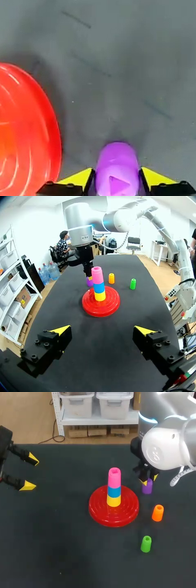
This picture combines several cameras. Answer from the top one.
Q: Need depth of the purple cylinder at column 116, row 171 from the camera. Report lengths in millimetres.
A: 88 millimetres
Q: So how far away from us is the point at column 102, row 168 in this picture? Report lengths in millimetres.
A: 95 millimetres
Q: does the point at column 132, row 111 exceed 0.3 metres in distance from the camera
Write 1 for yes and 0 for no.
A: 0
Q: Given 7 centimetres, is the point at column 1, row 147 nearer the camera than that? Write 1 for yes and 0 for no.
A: 0
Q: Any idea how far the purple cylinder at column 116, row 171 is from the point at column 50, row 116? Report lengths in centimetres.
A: 8.5 centimetres
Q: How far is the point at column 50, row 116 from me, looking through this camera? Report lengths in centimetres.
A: 14.8 centimetres
